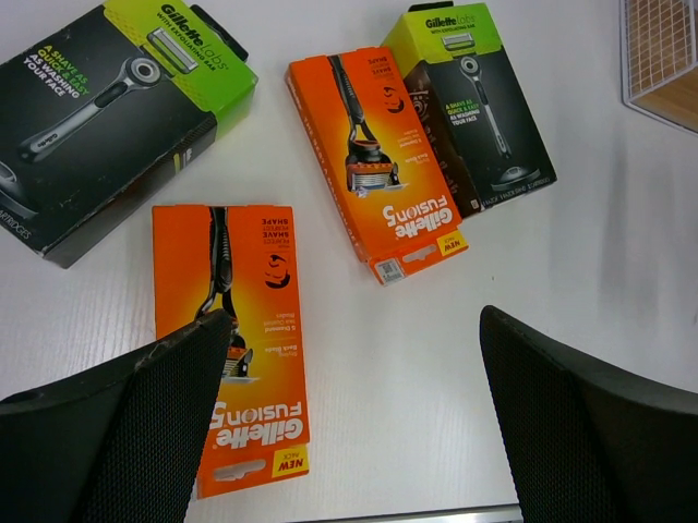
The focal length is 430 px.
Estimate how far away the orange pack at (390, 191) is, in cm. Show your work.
Real size ~ 19.6 cm
Edges: (335, 56), (422, 269)
Size in pixels = sqrt((422 - 335)**2 + (269 - 56)**2) = 230 px
Distance = focal length * real size / size in pixels = 430 * 19.6 / 230 = 36.6 cm
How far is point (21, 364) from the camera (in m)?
0.27
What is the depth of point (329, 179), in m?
0.35
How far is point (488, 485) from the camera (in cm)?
38.1
